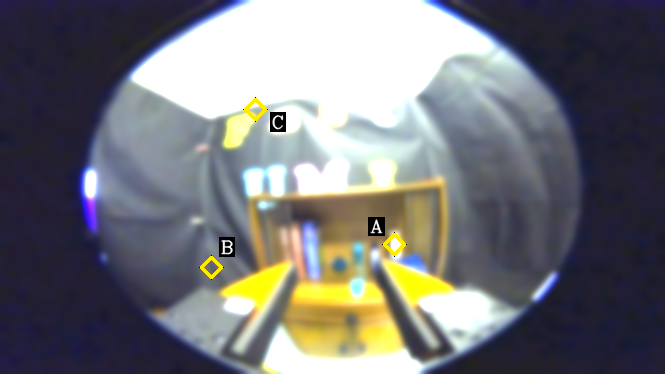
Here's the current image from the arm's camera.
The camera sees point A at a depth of sixty-five centimetres.
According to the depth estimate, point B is one hundred three centimetres from the camera.
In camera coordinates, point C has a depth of one hundred nineteen centimetres.
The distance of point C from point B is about one hundred sixty-two centimetres.
